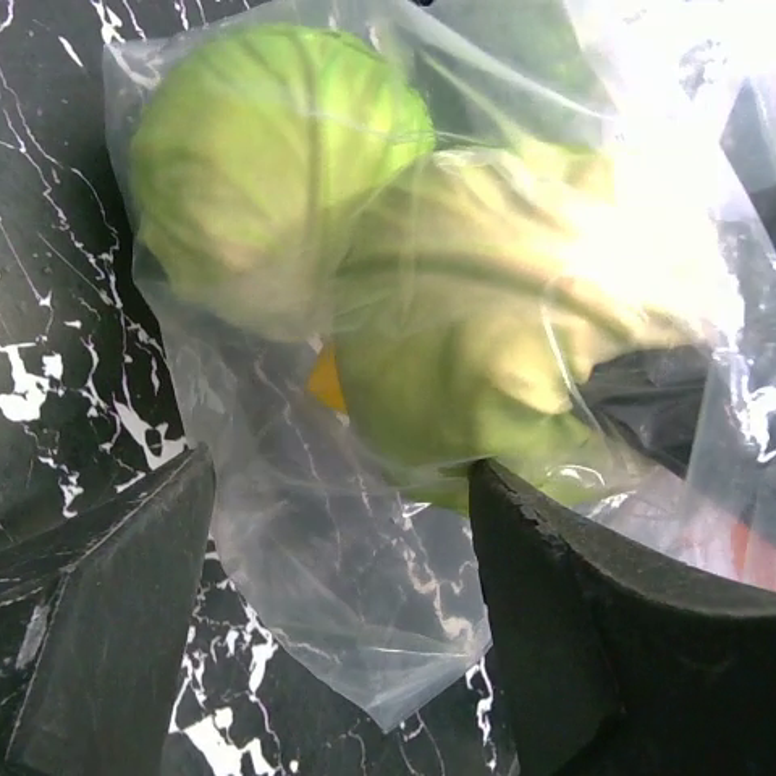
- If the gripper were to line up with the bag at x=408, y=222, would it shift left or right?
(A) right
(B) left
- (A)
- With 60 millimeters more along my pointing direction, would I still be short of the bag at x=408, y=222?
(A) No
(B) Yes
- (A)
